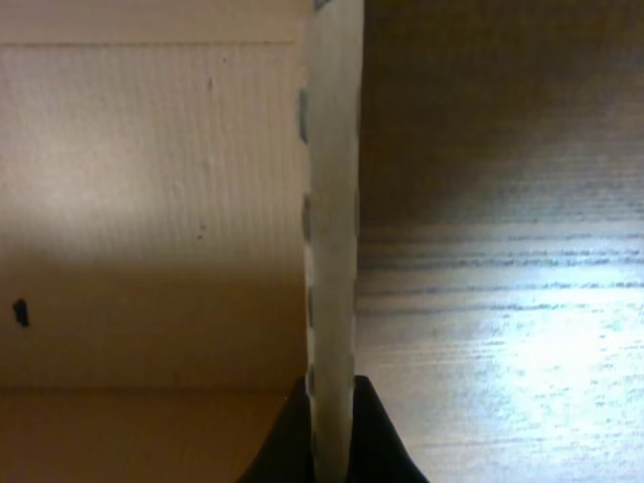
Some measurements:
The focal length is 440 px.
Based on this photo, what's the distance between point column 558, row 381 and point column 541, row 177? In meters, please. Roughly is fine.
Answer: My estimate is 0.09 meters.
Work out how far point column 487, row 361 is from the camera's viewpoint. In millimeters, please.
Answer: Its depth is about 178 millimeters.
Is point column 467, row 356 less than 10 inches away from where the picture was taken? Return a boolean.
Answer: true
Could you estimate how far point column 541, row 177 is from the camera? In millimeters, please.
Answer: I'd say 151 millimeters.
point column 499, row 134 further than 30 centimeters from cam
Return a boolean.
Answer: false
